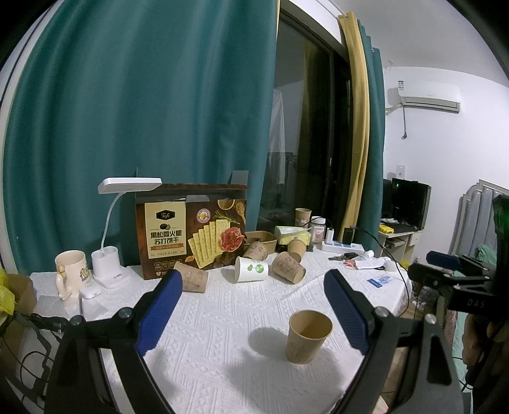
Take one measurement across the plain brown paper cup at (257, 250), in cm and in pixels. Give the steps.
Physical size: about 7.1 cm
Edge pixels: (247, 248), (268, 254)
Size in the image = sqrt((268 - 247)^2 + (254 - 248)^2) = 22 px
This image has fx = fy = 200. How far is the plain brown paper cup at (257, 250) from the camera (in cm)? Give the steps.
Depth = focal length * physical size / size in the image = 200 * 7.1 / 22 = 64.5 cm
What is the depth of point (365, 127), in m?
1.009
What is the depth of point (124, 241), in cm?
52.7
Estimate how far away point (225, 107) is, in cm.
59.4
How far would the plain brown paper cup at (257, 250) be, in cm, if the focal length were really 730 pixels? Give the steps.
Depth = focal length * physical size / size in the image = 730 * 7.1 / 22 = 235.6 cm
